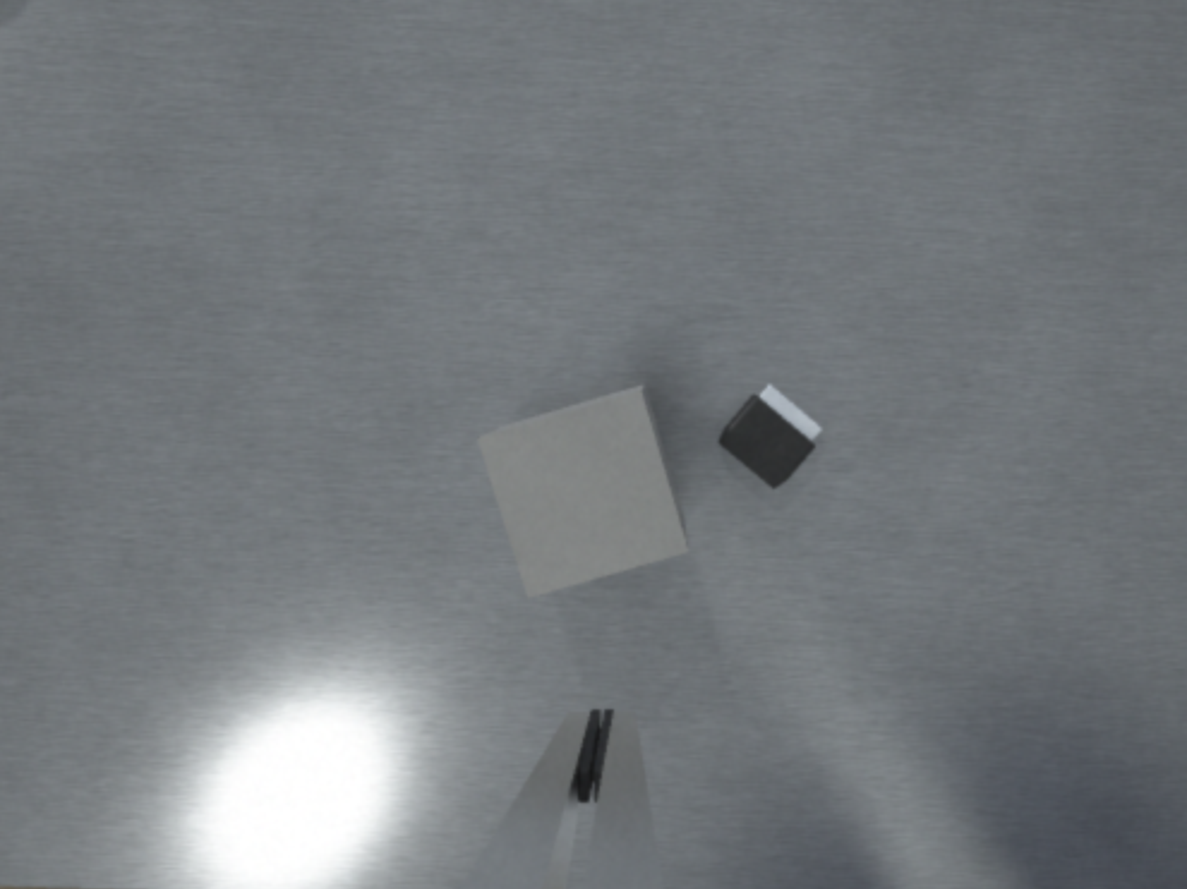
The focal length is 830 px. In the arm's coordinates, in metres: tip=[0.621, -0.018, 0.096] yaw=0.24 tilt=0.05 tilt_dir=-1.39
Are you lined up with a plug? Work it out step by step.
Plug: pixel (770, 437)
Spot straight below the gripper: (632, 538)
Error right in the image: about 0.056 m
Error up in the image: about 0.031 m
Image right, in the arm's axes = (cos(yaw), sin(yaw)) = (cos(0.24), sin(0.24)) = (0.971, 0.238)
Image up, in the arm's axes = (-sin(yaw), cos(yaw)) = (-0.238, 0.971)
Move = error right * image right + error up * image up = 0.056 * (0.971, 0.238) + 0.031 * (-0.238, 0.971) = (0.047, 0.043) m
Goal = tip + move = (0.621, -0.018) + (0.047, 0.043) = (0.668, 0.025) m
Distance to move = sqrt(0.047^2 + 0.043^2) = 0.064 m
Lined up (within 0.02 m)? 0.064 >= 0.02, so no
